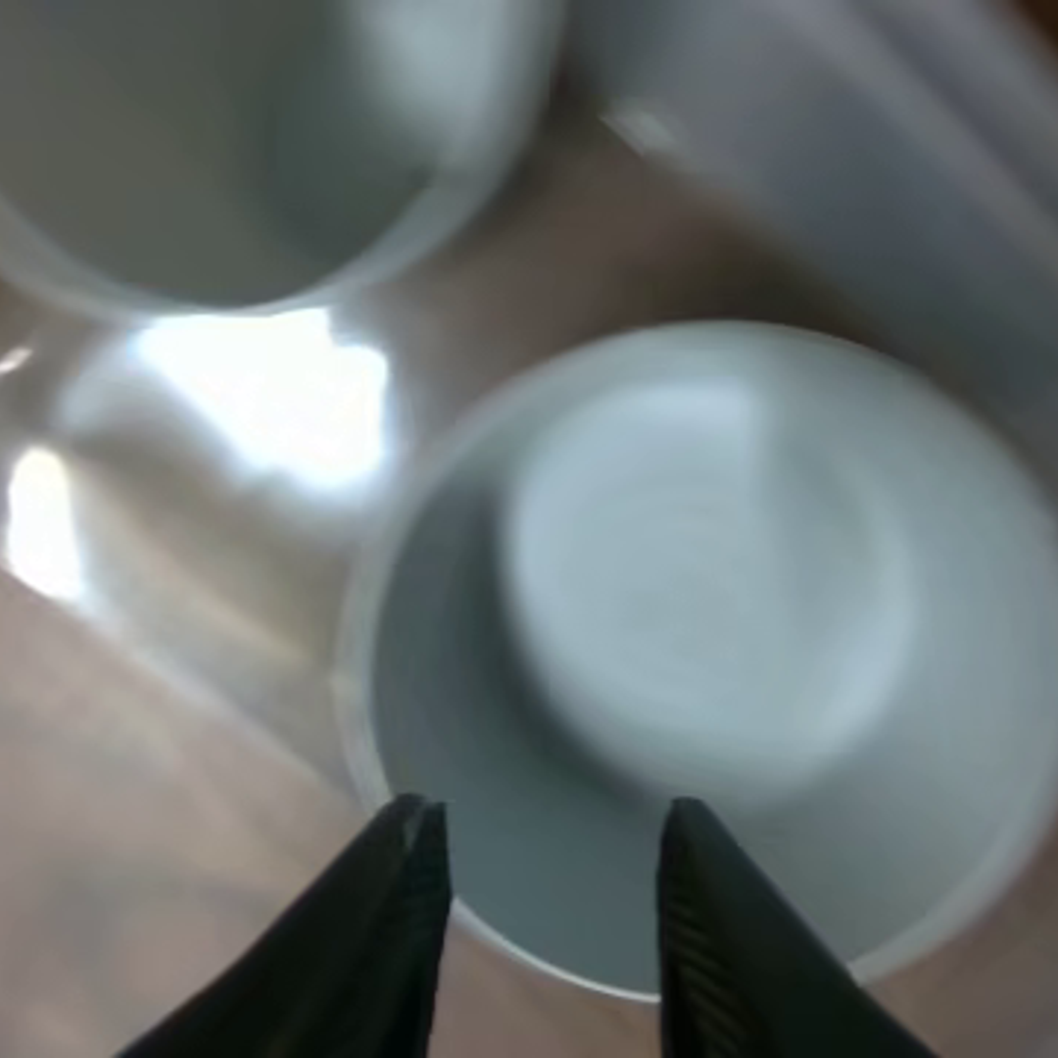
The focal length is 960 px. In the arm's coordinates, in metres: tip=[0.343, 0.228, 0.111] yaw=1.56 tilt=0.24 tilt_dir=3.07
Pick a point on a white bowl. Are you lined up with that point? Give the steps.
White bowl: at (180, 157)
Spot straight below the gripper: (536, 579)
Error right in the image ≈ -0.073 m
Error up in the image ≈ 0.088 m
Image right, in the arm's axes = (cos(yaw), sin(yaw)) = (cos(1.56), sin(1.56)) = (0.011, 1.000)
Image up, in the arm's axes = (-sin(yaw), cos(yaw)) = (-1.000, 0.011)
Move = error right * image right + error up * image up = -0.073 * (0.011, 1.000) + 0.088 * (-1.000, 0.011) = (-0.089, -0.072) m
Target = tip + move = (0.343, 0.228) + (-0.089, -0.072) = (0.254, 0.156) m
Distance to move = sqrt((-0.089)^2 + (-0.072)^2) = 0.114 m
Lined up (within 0.02 m)? 0.114 >= 0.02, so no
